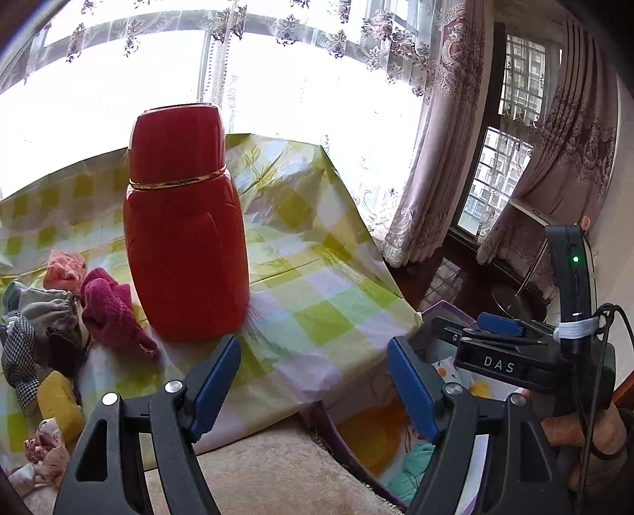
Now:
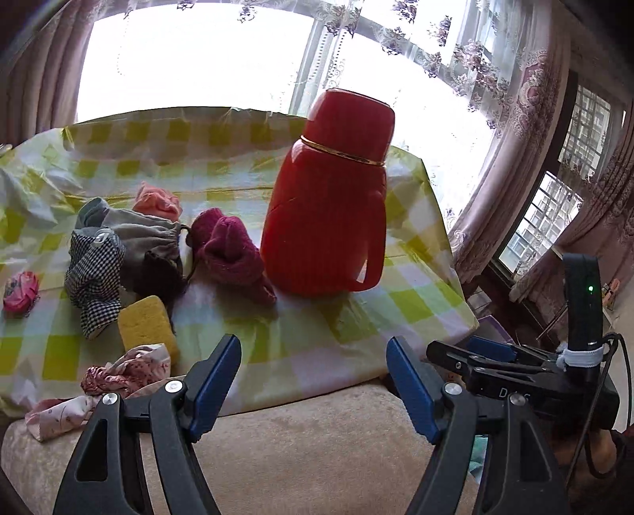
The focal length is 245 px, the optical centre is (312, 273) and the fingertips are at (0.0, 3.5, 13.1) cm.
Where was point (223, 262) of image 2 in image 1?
[97, 328]
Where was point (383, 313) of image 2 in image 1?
[282, 342]
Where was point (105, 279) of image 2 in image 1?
[20, 362]
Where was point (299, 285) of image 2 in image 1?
[179, 332]
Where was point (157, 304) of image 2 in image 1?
[56, 379]
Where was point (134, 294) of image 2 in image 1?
[50, 369]
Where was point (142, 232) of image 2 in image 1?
[44, 309]
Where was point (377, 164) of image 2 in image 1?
[211, 176]
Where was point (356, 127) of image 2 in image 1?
[174, 146]
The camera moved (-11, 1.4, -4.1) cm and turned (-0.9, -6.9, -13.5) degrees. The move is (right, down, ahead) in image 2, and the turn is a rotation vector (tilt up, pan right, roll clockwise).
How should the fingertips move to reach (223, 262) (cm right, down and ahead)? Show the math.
Same point in image 1: (97, 328)
Lens distortion: too large to triangulate
Depth ≈ 23.3 cm
Right of the camera ≈ -8.9 cm
Down from the camera ≈ -1.1 cm
Offset = (right, down, depth) - fingertips = (-8.9, -1.1, 23.3) - (0.0, 3.5, 13.1) = (-8.9, -4.6, 10.2) cm
Between the fingers? no
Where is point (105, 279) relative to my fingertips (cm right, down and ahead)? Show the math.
Same point in image 1: (20, 362)
Lens distortion: too large to triangulate
Depth ≈ 16.9 cm
Right of the camera ≈ -19.4 cm
Down from the camera ≈ 0.5 cm
Offset = (right, down, depth) - fingertips = (-19.4, 0.5, 16.9) - (0.0, 3.5, 13.1) = (-19.4, -3.0, 3.8) cm
Between the fingers? no
